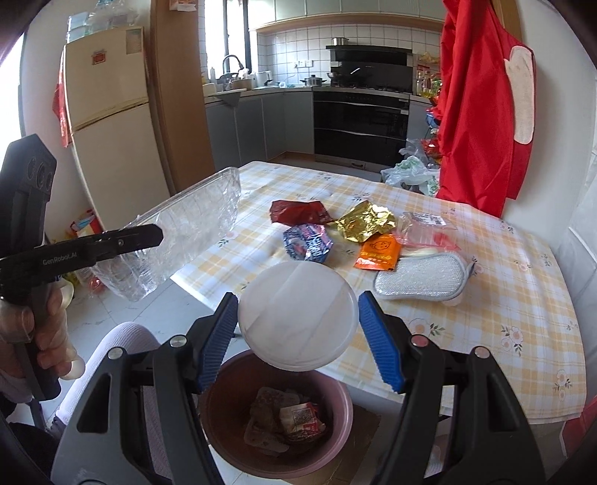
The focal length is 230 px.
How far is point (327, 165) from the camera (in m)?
2.150
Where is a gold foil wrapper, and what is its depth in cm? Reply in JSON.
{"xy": [368, 219], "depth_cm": 49.1}
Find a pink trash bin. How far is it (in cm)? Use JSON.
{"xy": [227, 401], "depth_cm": 36.2}
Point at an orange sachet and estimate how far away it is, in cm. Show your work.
Location: (380, 251)
Edge pixels: (360, 250), (399, 253)
Apparent span = √((399 - 360)² + (253 - 250)²) = 39 px
Physical span ≈ 7.2 cm
Depth = focal length · physical span / apparent span = 230 · 7.2 / 39 = 42.5 cm
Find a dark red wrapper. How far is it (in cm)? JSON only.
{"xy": [289, 213], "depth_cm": 47.9}
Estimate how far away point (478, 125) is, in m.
0.414
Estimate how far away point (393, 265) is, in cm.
36.4
